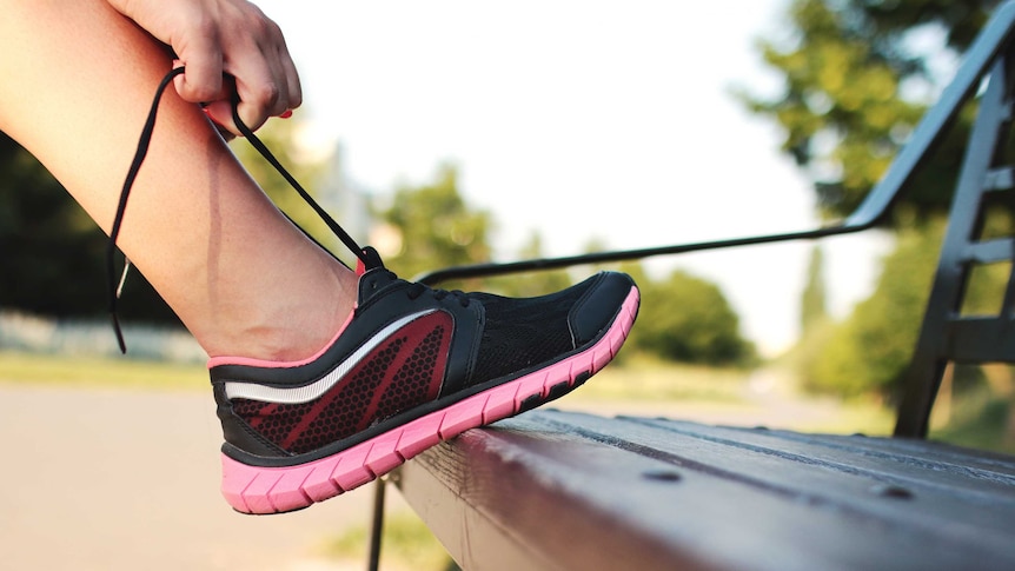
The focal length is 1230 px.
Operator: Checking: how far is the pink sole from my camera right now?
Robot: 0.747 m.
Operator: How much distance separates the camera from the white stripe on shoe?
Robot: 0.754 m.
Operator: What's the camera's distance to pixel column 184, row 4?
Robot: 0.723 m.
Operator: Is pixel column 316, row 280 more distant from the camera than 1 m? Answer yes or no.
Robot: No.
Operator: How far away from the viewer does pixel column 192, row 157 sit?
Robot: 0.746 m.
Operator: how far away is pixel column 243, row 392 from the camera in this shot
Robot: 0.758 m.
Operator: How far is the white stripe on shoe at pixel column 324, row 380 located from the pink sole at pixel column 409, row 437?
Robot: 0.063 m.
